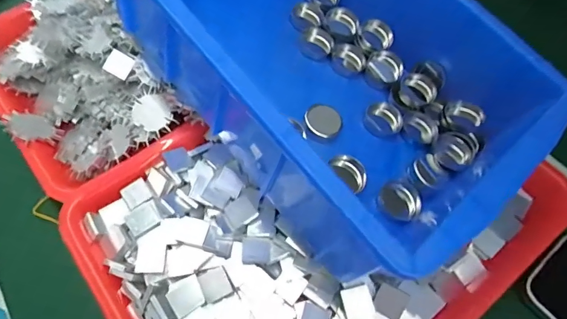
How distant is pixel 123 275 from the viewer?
0.27 meters

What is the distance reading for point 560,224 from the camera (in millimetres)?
284

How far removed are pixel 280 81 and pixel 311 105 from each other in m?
0.03

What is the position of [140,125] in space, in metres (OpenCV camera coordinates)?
(-0.123, -0.029, 0.332)

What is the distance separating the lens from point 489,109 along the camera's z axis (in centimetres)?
30.6

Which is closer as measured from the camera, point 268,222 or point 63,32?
point 268,222

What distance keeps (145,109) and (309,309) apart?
0.21 metres

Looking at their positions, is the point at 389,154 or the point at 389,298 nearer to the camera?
the point at 389,298

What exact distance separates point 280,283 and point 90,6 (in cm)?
30.1

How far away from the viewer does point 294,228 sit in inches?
10.96

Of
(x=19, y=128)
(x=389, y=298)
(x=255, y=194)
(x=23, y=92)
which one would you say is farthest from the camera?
(x=23, y=92)

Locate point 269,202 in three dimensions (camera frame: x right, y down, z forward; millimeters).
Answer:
(-10, 33, 291)

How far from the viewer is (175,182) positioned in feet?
1.00

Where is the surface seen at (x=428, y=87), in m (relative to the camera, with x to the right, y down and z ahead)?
(0.124, -0.062, 0.330)

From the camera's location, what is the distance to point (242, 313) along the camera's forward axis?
0.27 metres

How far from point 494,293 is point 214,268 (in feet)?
0.64

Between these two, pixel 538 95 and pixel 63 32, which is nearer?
pixel 538 95

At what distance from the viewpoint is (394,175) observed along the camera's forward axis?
0.934 ft

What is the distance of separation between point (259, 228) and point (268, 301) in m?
0.05

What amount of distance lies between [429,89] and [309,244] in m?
0.17

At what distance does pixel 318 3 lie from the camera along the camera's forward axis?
0.35 m

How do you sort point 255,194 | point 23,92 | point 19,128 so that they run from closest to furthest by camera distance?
point 255,194 → point 19,128 → point 23,92

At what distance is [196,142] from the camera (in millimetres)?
324
